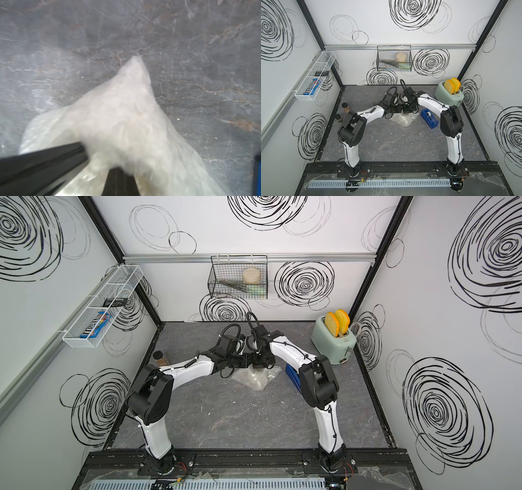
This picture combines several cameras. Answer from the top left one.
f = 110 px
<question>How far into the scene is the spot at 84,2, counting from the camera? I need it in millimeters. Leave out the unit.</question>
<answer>134</answer>
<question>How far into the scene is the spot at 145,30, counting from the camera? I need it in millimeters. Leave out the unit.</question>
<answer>131</answer>
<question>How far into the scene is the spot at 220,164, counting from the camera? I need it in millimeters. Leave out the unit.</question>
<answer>153</answer>
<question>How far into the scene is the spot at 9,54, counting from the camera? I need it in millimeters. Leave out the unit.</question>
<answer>169</answer>
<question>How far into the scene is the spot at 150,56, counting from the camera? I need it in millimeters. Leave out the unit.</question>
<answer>136</answer>
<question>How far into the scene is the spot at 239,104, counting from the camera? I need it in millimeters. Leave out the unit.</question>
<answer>134</answer>
